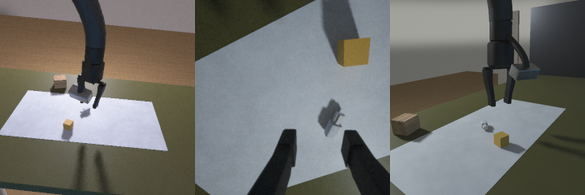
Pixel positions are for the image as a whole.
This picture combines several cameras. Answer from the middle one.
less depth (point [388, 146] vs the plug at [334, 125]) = the plug at [334, 125]
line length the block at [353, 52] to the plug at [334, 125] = 0.090 m
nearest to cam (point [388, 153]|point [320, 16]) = point [320, 16]
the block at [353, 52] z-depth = 0.108 m
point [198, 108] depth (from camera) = 0.175 m
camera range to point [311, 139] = 0.182 m
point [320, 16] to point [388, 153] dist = 0.225 m
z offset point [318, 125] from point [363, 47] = 0.065 m
